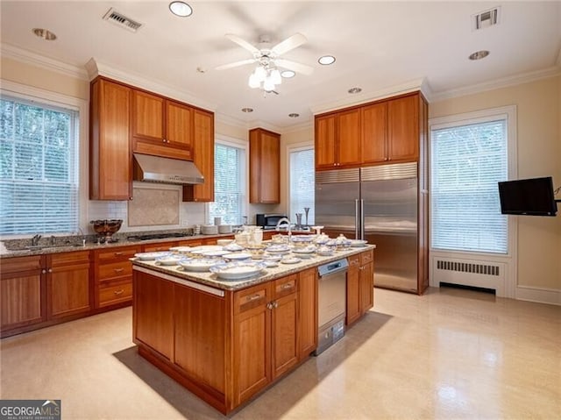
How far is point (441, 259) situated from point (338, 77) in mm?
3351

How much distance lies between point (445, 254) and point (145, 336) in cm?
450

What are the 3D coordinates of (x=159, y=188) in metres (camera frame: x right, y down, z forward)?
(-1.98, -0.35, 4.74)

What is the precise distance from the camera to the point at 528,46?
338 cm

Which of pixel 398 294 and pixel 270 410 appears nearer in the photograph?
pixel 270 410

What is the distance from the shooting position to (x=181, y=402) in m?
1.96

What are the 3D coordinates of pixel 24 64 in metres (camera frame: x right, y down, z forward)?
(-3.08, -1.75, 3.46)

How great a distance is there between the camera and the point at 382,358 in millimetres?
2531

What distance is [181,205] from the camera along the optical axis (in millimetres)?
5086

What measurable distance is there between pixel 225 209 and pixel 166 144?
1.92 meters

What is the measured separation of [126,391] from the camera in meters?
2.07

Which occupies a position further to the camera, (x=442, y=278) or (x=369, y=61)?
(x=442, y=278)

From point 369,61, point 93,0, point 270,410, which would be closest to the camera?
point 270,410

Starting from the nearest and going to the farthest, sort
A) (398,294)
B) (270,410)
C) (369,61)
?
(270,410) → (369,61) → (398,294)

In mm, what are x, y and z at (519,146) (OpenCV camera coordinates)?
(3435, -908, 4145)

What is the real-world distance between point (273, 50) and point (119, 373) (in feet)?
10.3

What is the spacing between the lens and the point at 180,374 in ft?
7.03

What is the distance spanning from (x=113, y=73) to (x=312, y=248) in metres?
3.48

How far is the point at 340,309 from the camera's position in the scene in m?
2.89

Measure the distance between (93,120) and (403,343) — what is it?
4.59m

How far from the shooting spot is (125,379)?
7.28 ft

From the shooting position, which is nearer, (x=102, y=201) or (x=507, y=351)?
(x=507, y=351)

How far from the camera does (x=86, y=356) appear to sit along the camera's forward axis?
8.41ft
